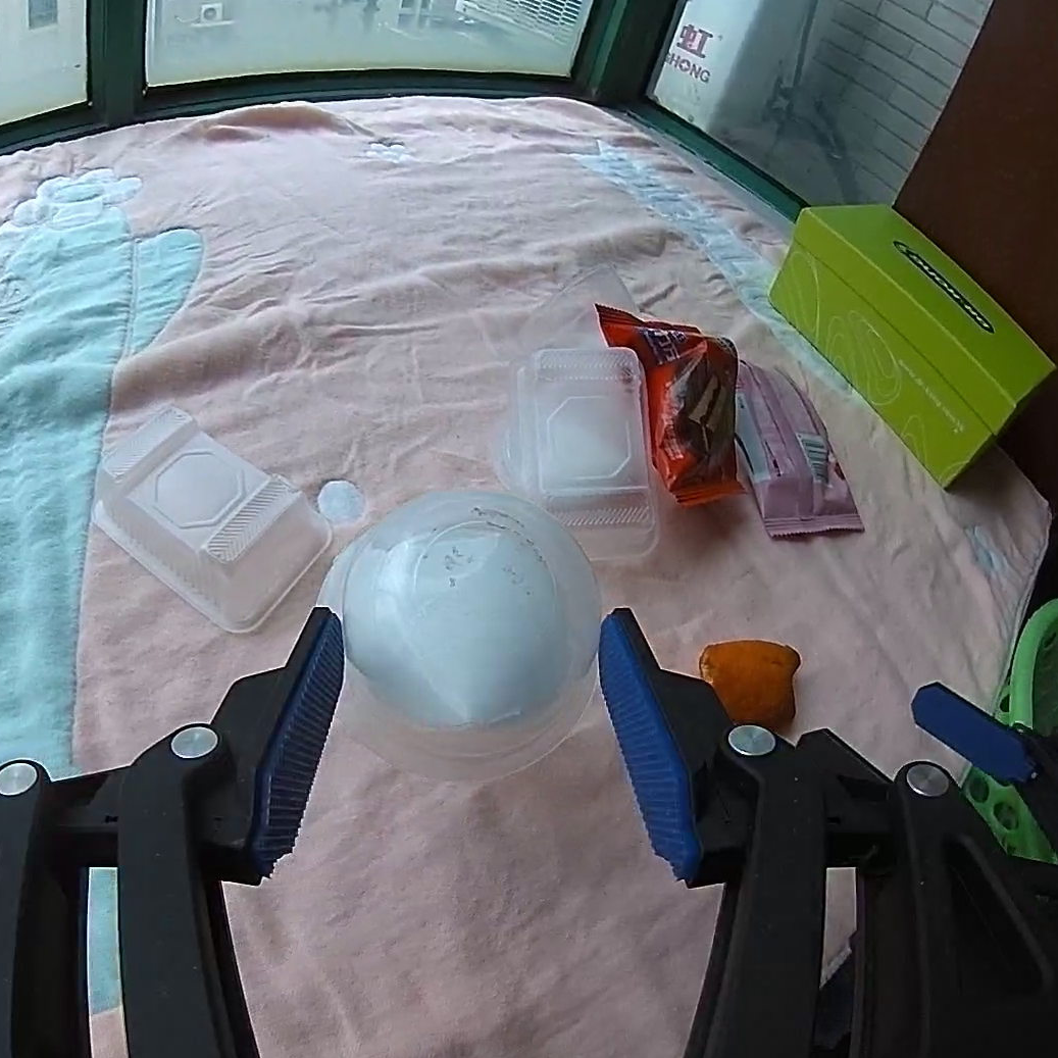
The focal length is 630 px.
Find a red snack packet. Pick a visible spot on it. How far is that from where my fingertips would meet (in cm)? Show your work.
Where the fingertips would meet: at (465, 630), depth ≈ 13.1 cm
Red snack packet: at (692, 367), depth ≈ 26.3 cm
Ahead = object depth − fingertip depth = 26.3 − 13.1 = 13.2 cm
Right of the fingertips ≈ 10.0 cm
Down from the fingertips ≈ -7.8 cm
Total distance = √(ahead² + right² + down²) = √(13.2² + 10.0² + (-7.8)²) = 18.3 cm
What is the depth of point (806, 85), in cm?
86.6
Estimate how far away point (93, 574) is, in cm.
20.1
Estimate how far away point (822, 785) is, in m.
0.065
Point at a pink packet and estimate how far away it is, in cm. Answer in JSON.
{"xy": [788, 459], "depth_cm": 29.4}
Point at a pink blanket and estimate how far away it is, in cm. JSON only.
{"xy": [448, 939], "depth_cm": 14.8}
